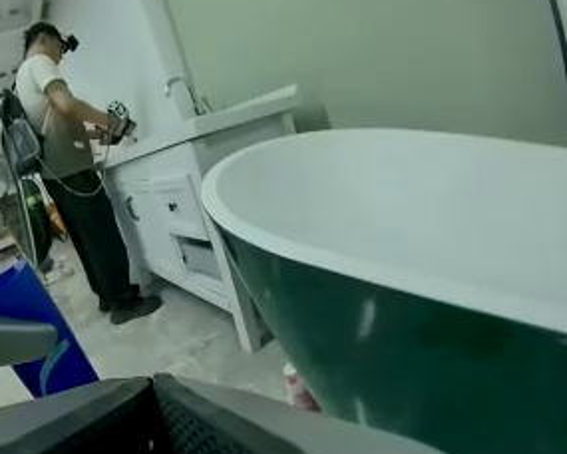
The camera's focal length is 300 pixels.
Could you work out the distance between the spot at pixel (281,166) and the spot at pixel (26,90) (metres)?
1.206 m
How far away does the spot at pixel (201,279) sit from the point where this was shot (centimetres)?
112.2 cm
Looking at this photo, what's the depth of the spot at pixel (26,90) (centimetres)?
93.6 cm
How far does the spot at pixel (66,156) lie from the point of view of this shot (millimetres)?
1078 mm
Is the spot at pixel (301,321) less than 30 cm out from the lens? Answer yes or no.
no
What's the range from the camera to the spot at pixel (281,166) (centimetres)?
76.5 cm
